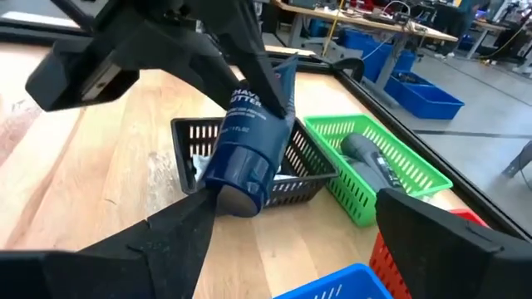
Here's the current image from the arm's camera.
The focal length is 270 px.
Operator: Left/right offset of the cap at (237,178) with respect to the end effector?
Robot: Estimate: 0.022 m to the left.
